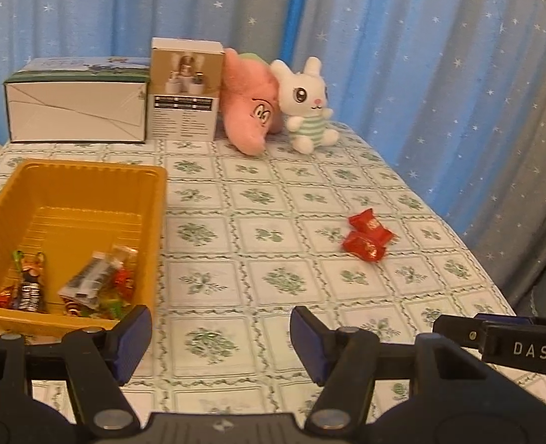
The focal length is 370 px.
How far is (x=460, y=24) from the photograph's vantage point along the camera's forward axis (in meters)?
0.820

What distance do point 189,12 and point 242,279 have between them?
0.724 m

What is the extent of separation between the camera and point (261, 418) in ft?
0.199

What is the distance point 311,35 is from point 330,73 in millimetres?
113

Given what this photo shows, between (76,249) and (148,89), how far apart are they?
33.9 centimetres

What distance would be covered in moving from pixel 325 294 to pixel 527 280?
4.125 feet

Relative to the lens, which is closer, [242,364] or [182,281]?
[242,364]

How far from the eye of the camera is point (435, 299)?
1.606 feet

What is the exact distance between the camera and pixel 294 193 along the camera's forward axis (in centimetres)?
62.0

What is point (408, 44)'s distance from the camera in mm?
882

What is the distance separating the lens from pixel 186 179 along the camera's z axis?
0.589 metres

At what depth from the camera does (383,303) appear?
1.519 feet

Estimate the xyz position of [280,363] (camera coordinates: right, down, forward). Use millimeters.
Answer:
(11, 144, 362)

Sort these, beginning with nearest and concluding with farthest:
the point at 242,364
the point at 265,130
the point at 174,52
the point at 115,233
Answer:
the point at 242,364 → the point at 115,233 → the point at 174,52 → the point at 265,130

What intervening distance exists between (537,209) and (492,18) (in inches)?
26.50

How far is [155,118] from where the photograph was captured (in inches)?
25.84

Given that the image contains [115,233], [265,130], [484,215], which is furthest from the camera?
[484,215]

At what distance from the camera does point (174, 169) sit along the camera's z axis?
0.604m

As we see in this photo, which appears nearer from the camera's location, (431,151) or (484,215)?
(431,151)

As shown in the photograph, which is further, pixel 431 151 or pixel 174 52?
pixel 431 151

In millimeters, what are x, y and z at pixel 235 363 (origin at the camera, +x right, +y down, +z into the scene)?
(-35, 141, 351)

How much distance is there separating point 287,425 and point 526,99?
1287mm

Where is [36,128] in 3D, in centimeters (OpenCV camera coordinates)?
(-43.1, -17.7, 56.9)
